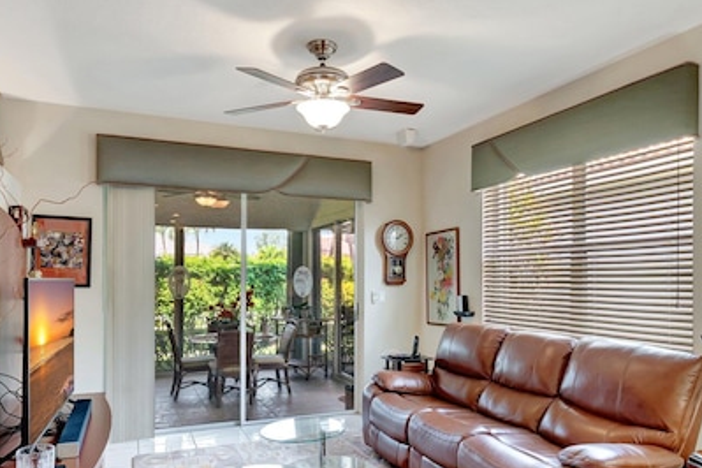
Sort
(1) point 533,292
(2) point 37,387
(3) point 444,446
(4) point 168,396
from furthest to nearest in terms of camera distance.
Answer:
(4) point 168,396
(1) point 533,292
(3) point 444,446
(2) point 37,387

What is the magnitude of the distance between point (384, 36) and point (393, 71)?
0.41 metres

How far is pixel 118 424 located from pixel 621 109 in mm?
4483

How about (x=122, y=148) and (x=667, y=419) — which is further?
(x=122, y=148)

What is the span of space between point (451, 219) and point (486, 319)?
1.08 m

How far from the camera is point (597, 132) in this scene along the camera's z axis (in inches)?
136

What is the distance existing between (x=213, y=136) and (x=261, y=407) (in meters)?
2.65

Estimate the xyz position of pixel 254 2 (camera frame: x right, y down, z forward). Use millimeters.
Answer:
(-490, -1157, 2714)

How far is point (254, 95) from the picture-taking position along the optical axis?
159 inches

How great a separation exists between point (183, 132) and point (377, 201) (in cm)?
199

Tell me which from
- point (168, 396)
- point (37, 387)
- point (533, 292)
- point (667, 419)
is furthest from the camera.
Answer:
point (168, 396)

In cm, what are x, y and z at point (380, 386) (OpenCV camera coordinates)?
(23, 120, 390)

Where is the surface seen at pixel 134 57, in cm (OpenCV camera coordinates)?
(-138, -111, 337)

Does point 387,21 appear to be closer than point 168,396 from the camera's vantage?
Yes

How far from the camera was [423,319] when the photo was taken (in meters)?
5.40

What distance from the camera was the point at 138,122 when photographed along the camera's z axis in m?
4.49

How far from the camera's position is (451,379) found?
12.7 ft

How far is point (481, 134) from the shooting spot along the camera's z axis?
15.4 feet

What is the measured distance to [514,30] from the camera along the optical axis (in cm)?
302

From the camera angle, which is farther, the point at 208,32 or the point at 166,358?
the point at 166,358

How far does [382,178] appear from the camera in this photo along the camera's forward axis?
213 inches

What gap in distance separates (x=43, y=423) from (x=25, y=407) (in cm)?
25

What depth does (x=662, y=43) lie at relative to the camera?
316 cm
